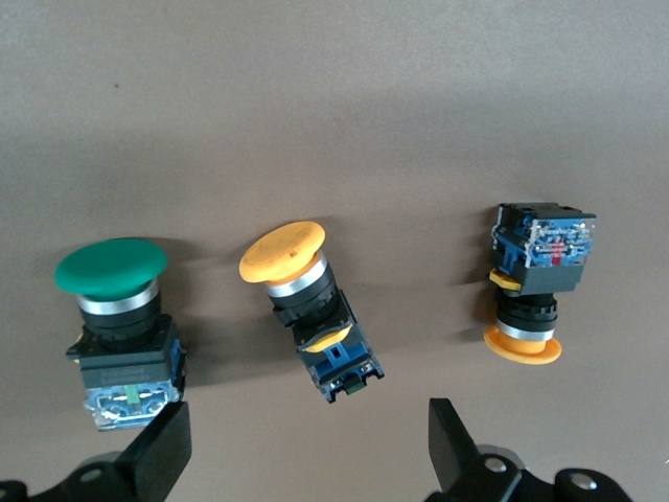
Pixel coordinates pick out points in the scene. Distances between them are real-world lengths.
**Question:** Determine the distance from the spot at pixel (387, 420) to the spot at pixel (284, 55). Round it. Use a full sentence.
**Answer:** The estimated distance from the spot at pixel (284, 55) to the spot at pixel (387, 420) is 0.20 meters.

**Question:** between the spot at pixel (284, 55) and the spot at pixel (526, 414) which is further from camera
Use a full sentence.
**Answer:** Of the spot at pixel (284, 55) and the spot at pixel (526, 414), the camera is farther from the spot at pixel (526, 414).

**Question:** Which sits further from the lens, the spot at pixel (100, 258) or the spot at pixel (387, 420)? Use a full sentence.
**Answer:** Between the spot at pixel (387, 420) and the spot at pixel (100, 258), the more distant from the lens is the spot at pixel (387, 420).

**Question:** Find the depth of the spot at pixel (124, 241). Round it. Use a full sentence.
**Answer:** In camera coordinates, the spot at pixel (124, 241) has a depth of 0.17 meters.

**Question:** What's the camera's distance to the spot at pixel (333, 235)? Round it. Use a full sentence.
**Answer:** From where the picture was taken, the spot at pixel (333, 235) is about 0.19 meters away.

